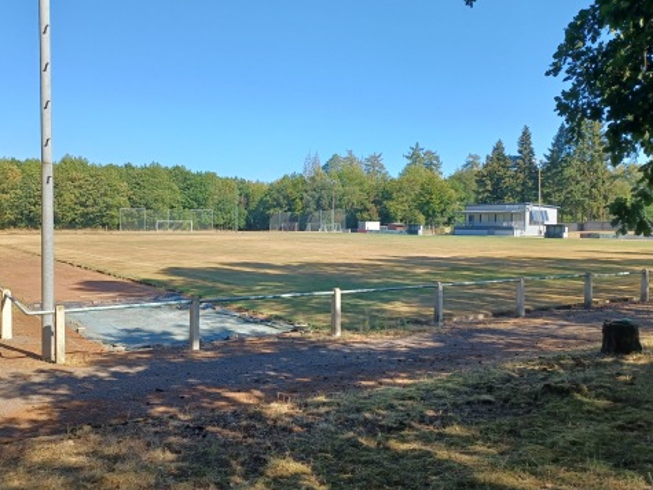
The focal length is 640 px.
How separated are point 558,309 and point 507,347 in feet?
19.7

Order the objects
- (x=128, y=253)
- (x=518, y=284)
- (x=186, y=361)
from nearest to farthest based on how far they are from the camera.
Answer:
(x=186, y=361)
(x=518, y=284)
(x=128, y=253)

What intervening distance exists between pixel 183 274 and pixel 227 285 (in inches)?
196

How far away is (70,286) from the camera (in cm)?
2096

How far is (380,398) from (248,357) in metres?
3.28

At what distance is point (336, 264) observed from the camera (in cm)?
3107

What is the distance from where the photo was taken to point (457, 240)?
240ft

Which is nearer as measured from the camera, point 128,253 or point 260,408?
point 260,408

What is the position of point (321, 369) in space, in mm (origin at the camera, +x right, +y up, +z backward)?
(-82, -1763, -9129)

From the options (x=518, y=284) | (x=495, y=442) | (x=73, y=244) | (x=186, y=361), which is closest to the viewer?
(x=495, y=442)

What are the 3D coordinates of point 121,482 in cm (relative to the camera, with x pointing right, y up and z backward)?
(-154, -178, -480)

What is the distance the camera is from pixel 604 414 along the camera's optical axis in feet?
21.6

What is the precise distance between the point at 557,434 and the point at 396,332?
21.5 ft

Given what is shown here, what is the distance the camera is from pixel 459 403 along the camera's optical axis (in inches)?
279

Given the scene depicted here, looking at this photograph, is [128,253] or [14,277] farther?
[128,253]

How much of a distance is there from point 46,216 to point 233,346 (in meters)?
3.79

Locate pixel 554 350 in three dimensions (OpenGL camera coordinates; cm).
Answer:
(370, -171, -1061)

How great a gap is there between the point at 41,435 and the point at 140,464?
1.49 meters

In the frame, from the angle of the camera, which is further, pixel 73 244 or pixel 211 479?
pixel 73 244

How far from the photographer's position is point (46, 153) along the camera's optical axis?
32.7ft

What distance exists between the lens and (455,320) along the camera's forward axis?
14.3 meters

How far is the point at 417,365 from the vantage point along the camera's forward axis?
9346 millimetres

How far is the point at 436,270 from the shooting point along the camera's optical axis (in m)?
27.7
